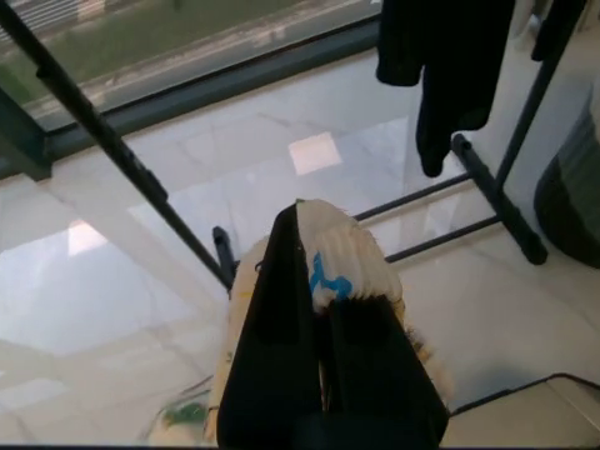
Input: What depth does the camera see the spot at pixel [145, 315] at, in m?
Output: Approximately 1.10 m.
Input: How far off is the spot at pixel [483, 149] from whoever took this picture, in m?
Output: Approximately 1.18 m.
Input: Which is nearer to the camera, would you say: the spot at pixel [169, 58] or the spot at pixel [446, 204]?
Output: The spot at pixel [446, 204].
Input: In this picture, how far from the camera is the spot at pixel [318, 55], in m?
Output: Approximately 1.41 m.
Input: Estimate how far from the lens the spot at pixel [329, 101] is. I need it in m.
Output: Approximately 1.36 m.
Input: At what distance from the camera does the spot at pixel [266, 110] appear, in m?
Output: Approximately 1.38 m.
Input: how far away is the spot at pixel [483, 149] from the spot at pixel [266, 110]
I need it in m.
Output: Approximately 0.68 m.
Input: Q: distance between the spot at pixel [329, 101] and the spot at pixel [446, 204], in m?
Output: Approximately 0.51 m.
